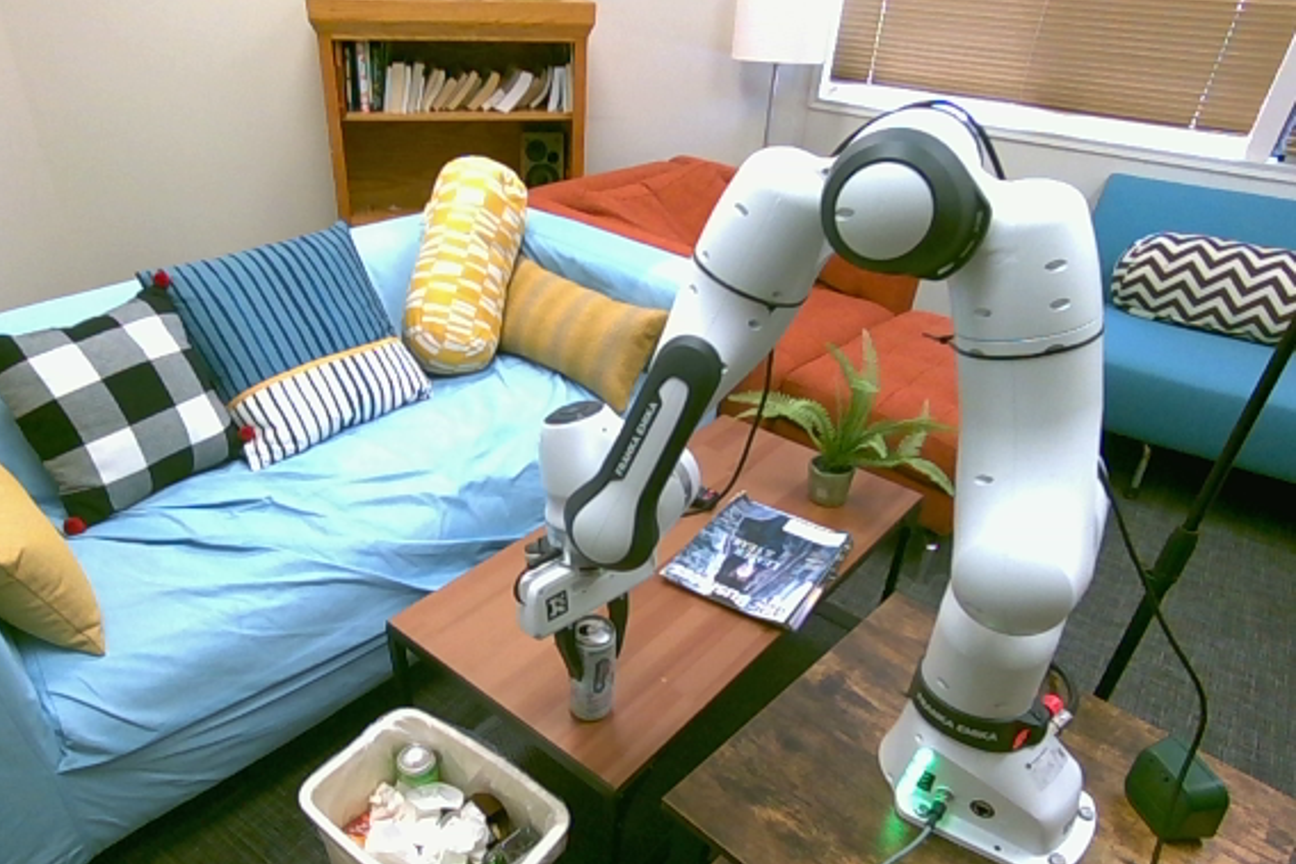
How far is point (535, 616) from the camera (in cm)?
102.7
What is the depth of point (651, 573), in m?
1.14
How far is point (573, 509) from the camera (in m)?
0.90
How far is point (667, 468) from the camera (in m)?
0.84
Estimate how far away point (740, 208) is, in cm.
75.9
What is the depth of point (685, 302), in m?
0.82
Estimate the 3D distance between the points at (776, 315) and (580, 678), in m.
0.53
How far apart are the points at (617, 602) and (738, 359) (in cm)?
41.3
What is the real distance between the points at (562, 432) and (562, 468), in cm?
4.0
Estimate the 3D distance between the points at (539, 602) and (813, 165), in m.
0.53
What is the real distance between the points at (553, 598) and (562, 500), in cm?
11.9
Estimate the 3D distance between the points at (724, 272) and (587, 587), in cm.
42.4
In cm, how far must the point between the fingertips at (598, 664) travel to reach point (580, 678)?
4.1
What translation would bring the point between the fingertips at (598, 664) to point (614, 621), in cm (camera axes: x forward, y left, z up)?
-1.0, -2.0, 5.6
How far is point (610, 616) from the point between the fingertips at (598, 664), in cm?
6.3
